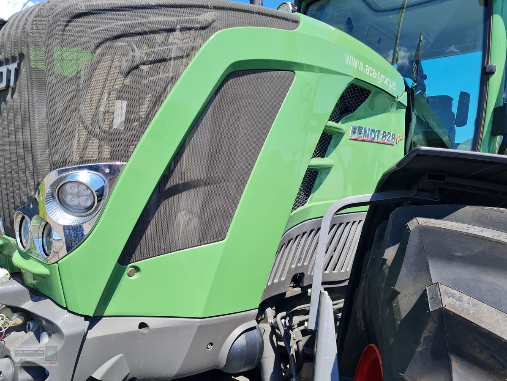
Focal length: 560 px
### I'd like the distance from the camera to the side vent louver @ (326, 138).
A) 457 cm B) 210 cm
B

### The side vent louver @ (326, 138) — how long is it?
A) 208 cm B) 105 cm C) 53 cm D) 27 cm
C

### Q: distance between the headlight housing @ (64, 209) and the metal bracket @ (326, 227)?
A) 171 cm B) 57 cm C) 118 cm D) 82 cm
D

